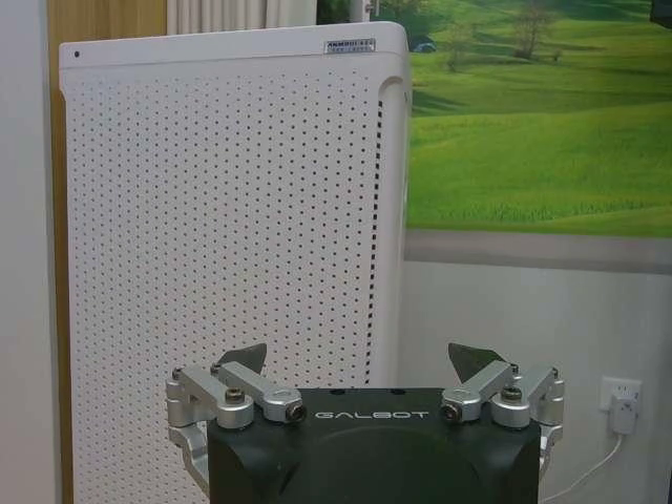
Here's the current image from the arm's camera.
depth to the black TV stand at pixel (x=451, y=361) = Not in the image
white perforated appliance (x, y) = (x=222, y=264)
